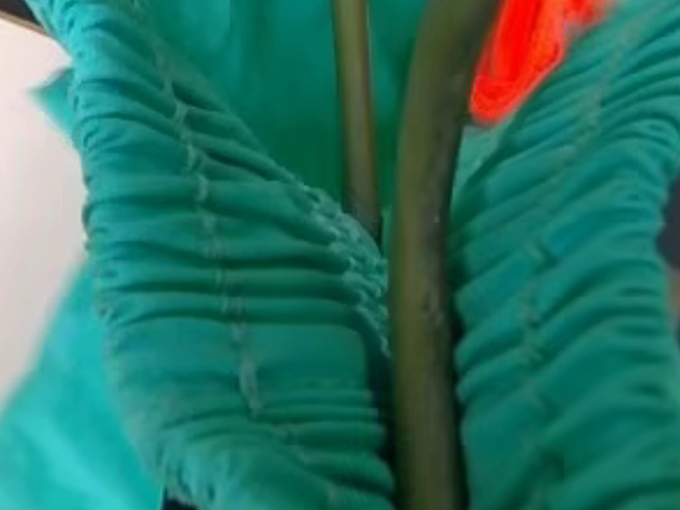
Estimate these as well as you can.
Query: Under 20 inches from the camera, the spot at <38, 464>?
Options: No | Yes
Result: Yes
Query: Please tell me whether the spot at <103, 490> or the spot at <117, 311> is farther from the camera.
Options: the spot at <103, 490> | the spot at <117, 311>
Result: the spot at <103, 490>
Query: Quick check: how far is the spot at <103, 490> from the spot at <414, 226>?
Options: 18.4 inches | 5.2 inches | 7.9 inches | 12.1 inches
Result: 7.9 inches
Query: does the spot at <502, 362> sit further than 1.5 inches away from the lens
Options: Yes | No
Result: Yes
